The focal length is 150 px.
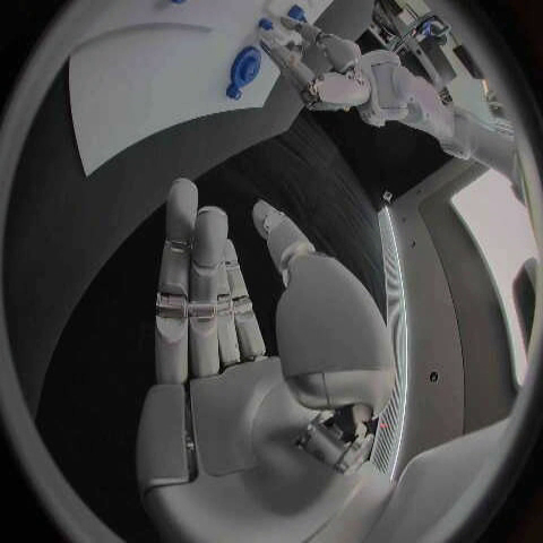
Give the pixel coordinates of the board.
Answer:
(148, 68)

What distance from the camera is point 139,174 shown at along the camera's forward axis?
0.17m
